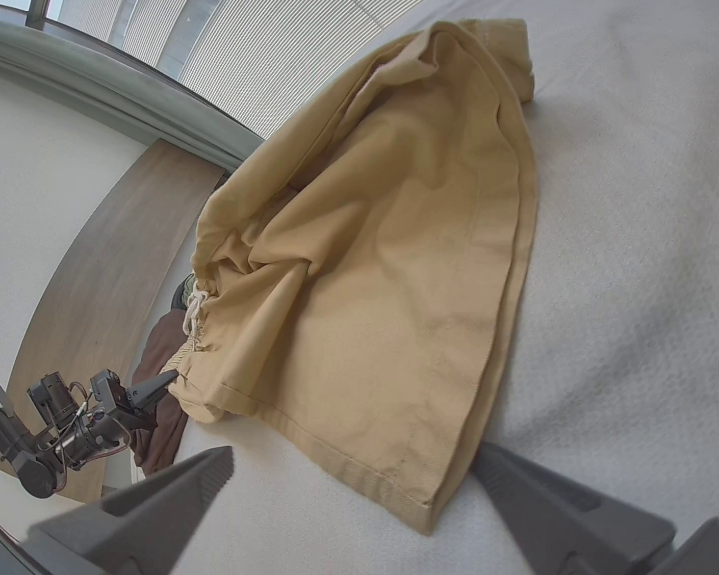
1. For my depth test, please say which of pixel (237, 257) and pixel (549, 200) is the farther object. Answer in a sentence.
Pixel (237, 257), it's more distant.
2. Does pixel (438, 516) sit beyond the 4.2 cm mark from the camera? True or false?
True.
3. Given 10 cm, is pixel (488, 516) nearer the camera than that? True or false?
True.
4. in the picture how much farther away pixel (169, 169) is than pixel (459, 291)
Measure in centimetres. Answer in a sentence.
Pixel (169, 169) is farther by 91.9 cm.
